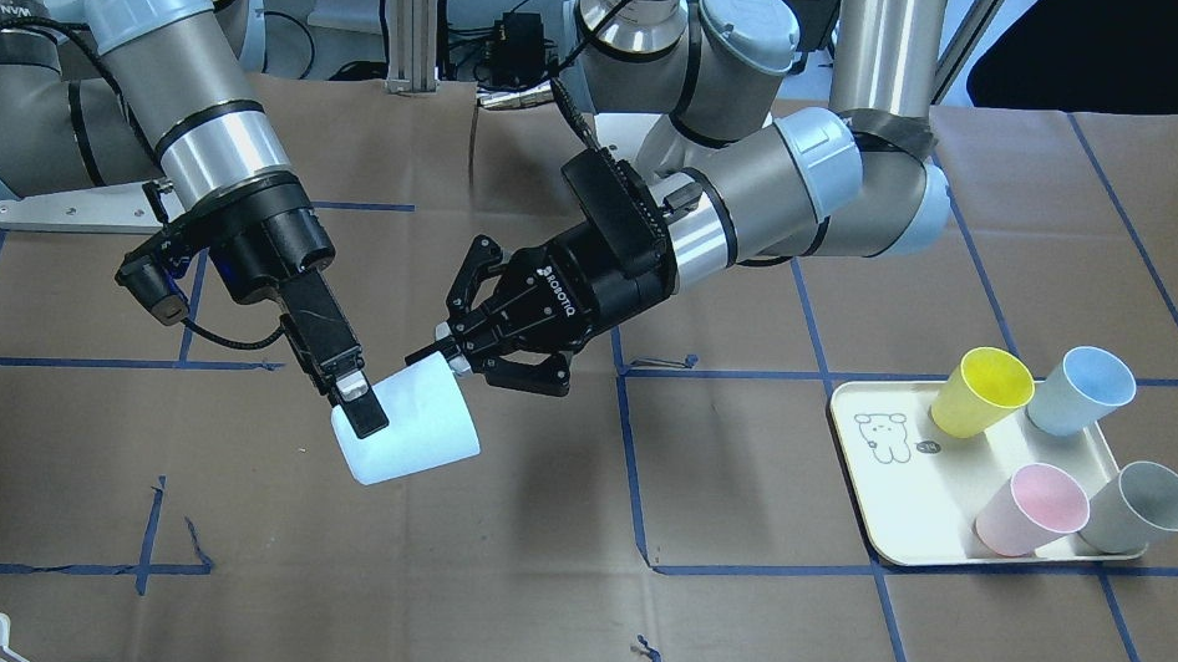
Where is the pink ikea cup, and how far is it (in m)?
(1040, 504), 0.877 m
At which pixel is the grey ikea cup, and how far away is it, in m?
(1145, 502), 0.880 m
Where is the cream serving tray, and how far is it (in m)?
(923, 489), 0.923 m
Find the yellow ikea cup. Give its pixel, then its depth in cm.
(986, 385), 94.4 cm
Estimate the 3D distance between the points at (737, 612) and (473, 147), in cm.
68.0
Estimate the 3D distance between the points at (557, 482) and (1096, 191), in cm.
87.7
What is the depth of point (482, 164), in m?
1.13
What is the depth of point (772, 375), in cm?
99.2
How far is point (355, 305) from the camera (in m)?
1.00
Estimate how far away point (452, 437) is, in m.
0.57
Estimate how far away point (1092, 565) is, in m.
0.90
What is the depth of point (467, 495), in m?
0.90
